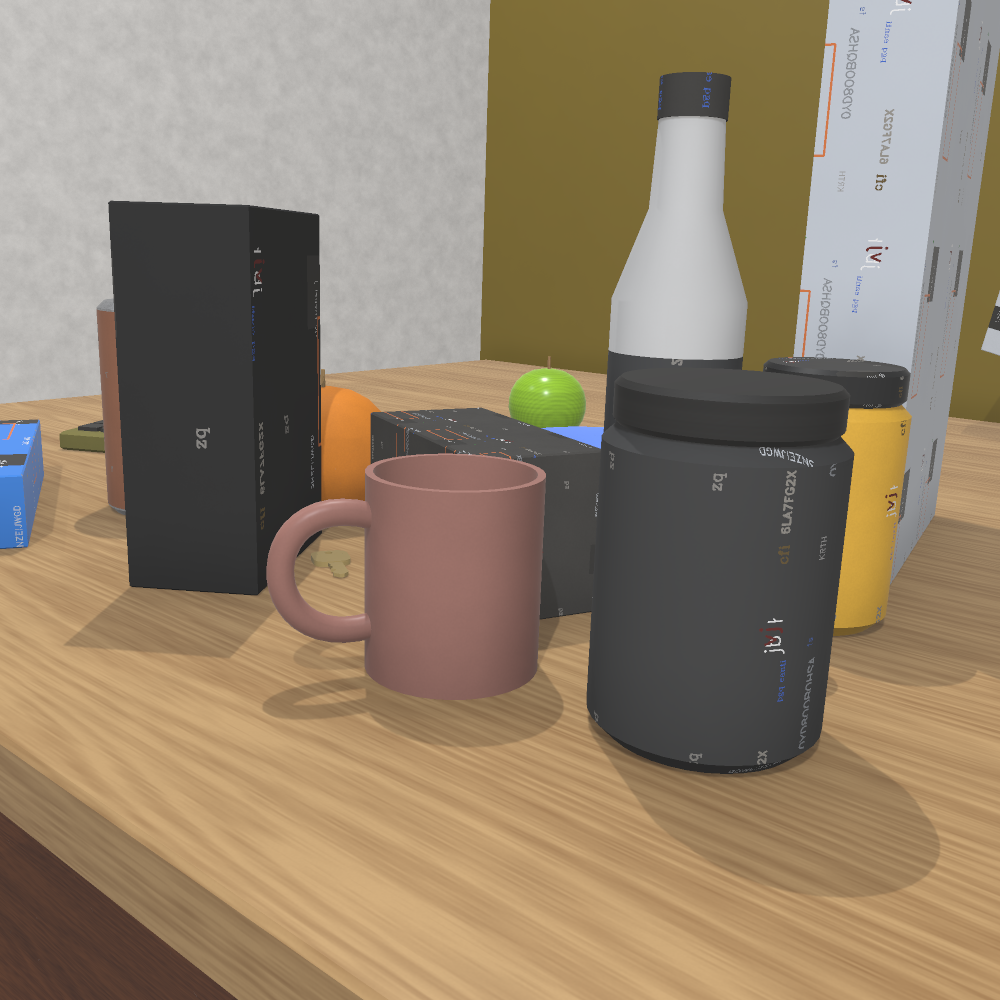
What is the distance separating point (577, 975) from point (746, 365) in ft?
3.51

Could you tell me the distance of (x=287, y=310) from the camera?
486 millimetres

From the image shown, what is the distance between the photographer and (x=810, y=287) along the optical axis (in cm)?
48.0

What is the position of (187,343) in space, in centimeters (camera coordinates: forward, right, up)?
(44.3, -13.5, 6.8)

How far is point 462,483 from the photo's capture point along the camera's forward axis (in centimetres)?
41.4

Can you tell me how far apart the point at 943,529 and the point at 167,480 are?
1.489ft

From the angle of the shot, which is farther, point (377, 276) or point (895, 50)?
point (377, 276)

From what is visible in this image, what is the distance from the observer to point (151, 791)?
0.30 meters

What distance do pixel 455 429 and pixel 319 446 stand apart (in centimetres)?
10.5

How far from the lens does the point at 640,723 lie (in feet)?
1.05

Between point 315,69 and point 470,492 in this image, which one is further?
point 315,69

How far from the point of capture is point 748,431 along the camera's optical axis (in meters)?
0.29

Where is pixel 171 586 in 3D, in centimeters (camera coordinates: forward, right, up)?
(47.1, -15.1, -4.0)

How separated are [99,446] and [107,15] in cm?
331.5

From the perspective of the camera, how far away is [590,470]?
17.46 inches

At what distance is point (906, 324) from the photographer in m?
0.46

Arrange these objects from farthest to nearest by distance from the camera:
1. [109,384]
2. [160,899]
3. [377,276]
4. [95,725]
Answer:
[377,276]
[109,384]
[95,725]
[160,899]
